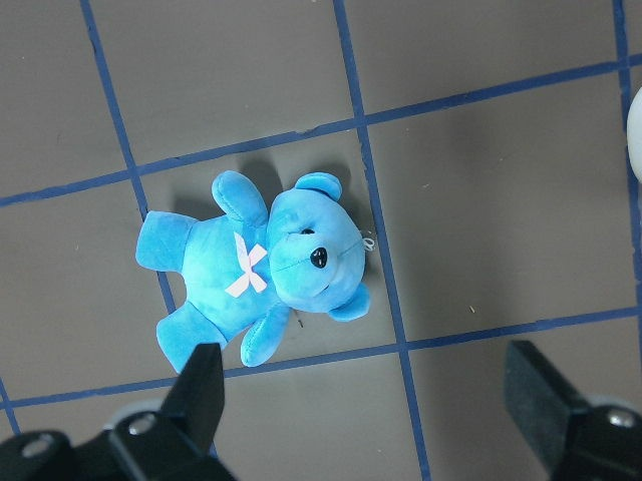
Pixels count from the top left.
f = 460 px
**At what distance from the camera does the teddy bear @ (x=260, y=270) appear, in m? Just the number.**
0.420

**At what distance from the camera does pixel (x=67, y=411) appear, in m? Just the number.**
0.529

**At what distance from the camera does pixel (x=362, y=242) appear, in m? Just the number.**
0.439

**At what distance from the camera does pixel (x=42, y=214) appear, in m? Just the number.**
0.495

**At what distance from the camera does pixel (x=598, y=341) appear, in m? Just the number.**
0.454

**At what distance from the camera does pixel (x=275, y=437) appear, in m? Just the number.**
0.507

